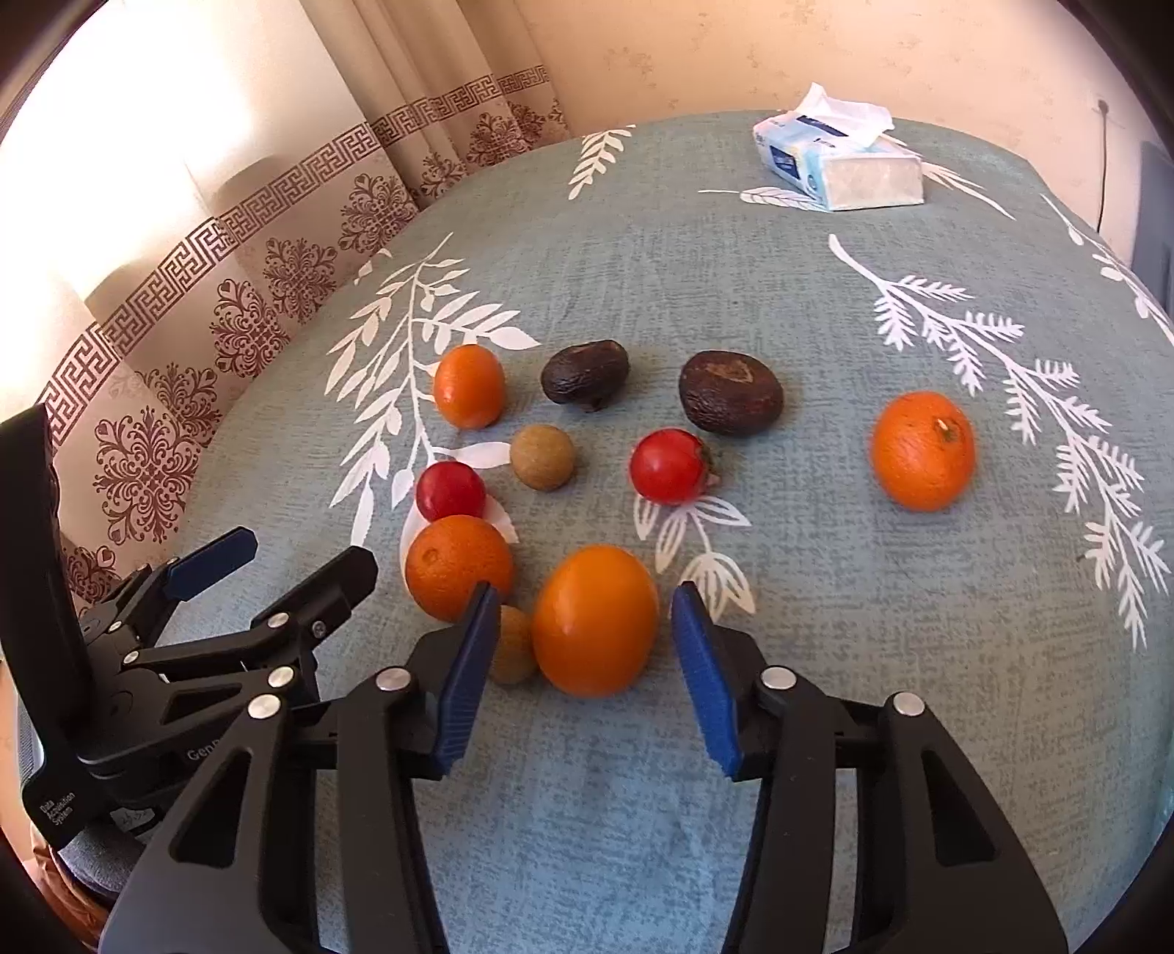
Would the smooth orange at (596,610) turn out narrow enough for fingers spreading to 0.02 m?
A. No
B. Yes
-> A
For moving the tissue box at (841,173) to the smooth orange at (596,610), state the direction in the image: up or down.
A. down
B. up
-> A
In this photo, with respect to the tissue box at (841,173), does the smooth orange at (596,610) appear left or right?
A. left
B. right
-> A
